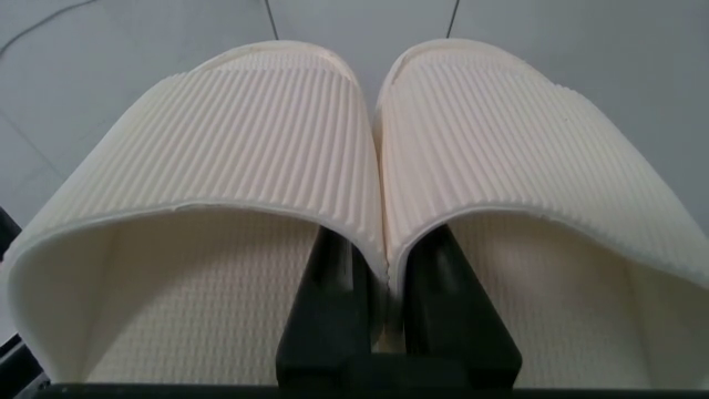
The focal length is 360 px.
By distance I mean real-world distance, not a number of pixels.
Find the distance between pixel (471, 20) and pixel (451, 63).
It's about 17.7 cm.
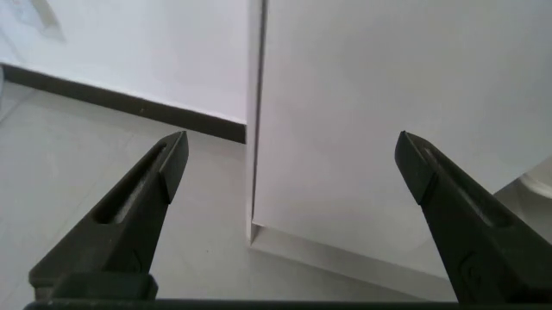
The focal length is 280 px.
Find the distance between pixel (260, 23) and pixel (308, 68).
It's about 5.5 cm.
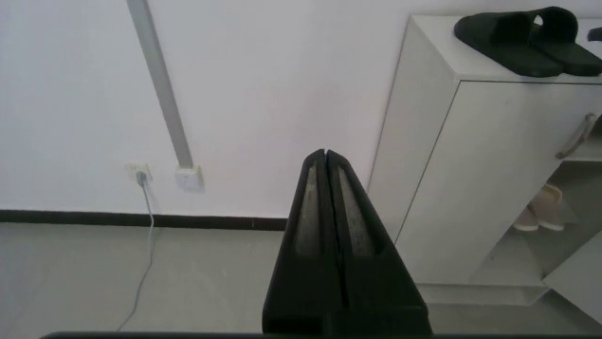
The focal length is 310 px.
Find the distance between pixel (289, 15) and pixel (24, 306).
It's about 120.9 cm.
